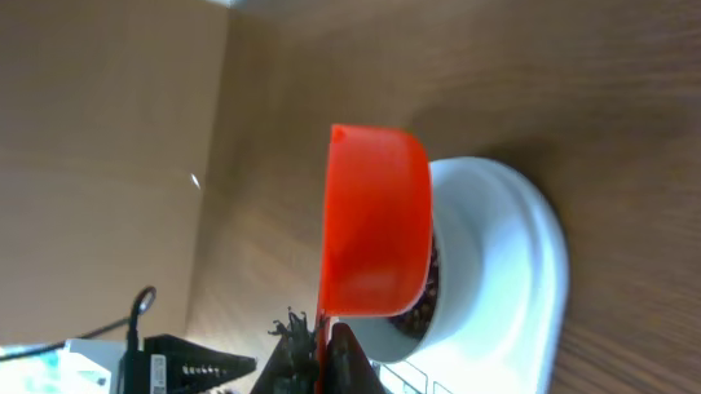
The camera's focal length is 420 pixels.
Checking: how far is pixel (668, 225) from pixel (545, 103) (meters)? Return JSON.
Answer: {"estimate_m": 0.102}
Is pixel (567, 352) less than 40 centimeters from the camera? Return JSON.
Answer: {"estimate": true}
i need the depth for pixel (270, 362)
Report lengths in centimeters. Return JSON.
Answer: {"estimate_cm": 7.2}
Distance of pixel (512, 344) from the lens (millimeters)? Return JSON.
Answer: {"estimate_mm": 250}
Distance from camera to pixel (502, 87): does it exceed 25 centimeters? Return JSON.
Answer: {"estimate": true}
